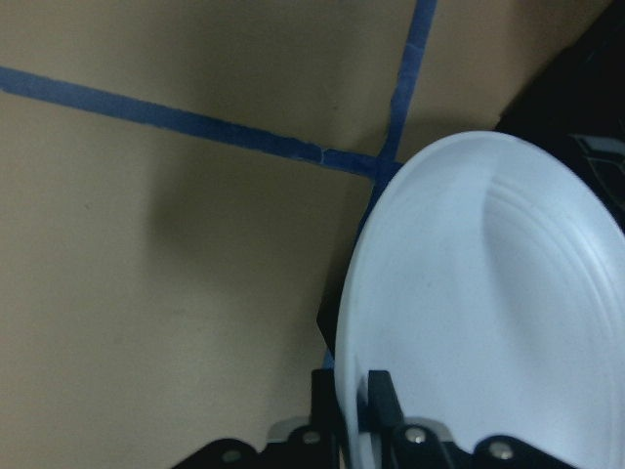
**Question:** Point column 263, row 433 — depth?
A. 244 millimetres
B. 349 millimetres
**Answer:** A

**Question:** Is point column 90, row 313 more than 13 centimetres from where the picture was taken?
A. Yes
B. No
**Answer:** A

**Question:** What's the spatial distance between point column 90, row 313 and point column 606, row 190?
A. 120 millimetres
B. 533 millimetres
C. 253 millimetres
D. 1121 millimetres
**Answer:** C

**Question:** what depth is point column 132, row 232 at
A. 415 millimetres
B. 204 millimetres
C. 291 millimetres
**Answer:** B

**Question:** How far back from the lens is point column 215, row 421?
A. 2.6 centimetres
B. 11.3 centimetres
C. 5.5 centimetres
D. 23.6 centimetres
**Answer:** D

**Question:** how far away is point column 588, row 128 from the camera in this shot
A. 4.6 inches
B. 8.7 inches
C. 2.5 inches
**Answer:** B

